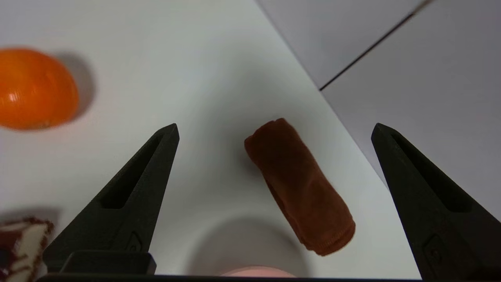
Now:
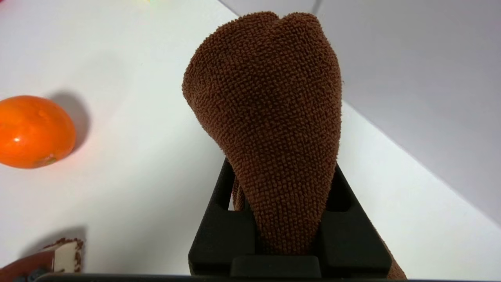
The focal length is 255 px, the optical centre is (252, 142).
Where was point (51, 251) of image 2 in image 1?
[18, 232]
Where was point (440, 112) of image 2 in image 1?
hidden
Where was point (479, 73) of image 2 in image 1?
out of view
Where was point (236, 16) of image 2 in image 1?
[274, 28]
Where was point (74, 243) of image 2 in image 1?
[45, 225]
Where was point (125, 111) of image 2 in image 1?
[136, 93]
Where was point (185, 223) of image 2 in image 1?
[172, 229]
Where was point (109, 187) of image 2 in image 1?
[98, 171]
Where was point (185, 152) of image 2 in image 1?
[189, 154]
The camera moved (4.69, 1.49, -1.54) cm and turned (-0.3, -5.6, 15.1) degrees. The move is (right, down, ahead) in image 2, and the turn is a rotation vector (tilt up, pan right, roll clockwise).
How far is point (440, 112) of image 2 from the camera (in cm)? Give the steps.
In image 1: hidden, so can't triangulate
Estimated depth ≈ 27.0 cm
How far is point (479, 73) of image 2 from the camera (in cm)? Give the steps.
In image 1: out of view, so can't triangulate
Estimated depth ≈ 21.2 cm
